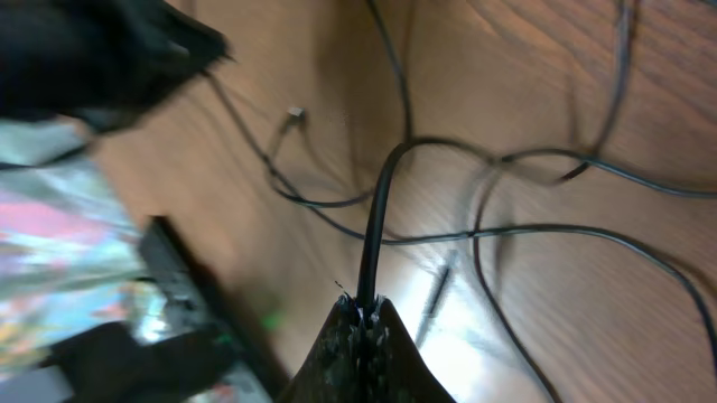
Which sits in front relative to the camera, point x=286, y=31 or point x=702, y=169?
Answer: The nearer one is point x=702, y=169.
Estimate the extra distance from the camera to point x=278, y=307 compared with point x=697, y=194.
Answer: Roughly 16.3 cm farther from the camera.
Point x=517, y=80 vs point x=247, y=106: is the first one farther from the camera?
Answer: no
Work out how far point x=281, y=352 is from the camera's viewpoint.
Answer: The camera is 38.3 cm from point x=281, y=352.
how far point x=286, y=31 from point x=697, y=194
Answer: That's roughly 38.5 cm.
